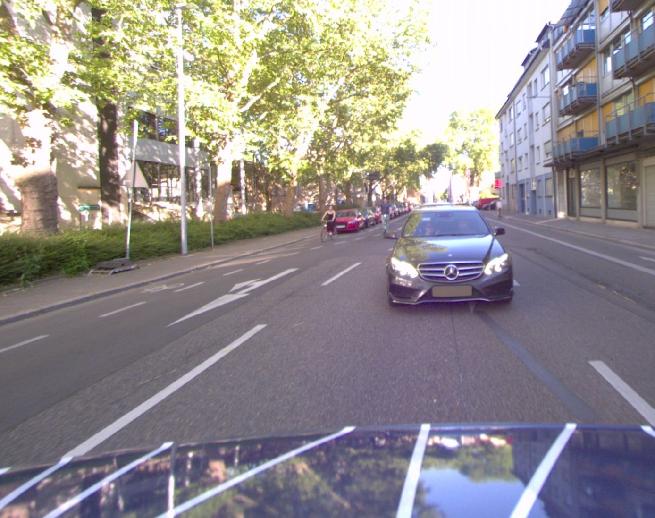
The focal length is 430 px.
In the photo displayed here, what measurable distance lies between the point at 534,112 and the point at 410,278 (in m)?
33.2

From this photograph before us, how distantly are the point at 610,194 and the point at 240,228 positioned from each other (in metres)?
18.0

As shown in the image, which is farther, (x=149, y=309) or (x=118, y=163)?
(x=118, y=163)

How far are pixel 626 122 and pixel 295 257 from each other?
512 inches

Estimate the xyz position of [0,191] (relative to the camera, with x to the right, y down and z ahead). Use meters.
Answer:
(-12.74, -2.97, 20.89)

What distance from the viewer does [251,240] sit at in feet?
72.2

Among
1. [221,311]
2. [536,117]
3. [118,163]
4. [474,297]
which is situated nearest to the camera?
[474,297]

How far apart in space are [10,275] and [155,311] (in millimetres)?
4126

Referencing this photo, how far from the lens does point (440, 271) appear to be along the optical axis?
18.4 ft

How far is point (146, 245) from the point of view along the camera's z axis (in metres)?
15.4

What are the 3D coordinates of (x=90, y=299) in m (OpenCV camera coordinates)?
(-4.50, 0.73, 10.14)

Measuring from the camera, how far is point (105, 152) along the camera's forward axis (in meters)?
24.8

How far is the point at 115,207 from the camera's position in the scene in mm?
25602

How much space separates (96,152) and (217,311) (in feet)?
64.3

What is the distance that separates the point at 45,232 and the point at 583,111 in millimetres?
23685

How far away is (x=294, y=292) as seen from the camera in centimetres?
907

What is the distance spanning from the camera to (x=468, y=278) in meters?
5.55

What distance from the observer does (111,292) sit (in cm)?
1098

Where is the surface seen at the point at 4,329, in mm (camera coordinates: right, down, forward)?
(-4861, 1026, 8357)

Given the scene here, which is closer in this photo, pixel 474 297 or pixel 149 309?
pixel 474 297

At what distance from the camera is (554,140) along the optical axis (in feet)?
87.5

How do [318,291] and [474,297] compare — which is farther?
[318,291]

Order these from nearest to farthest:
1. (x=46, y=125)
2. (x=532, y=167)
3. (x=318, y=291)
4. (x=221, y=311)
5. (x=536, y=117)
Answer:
(x=221, y=311)
(x=318, y=291)
(x=46, y=125)
(x=536, y=117)
(x=532, y=167)
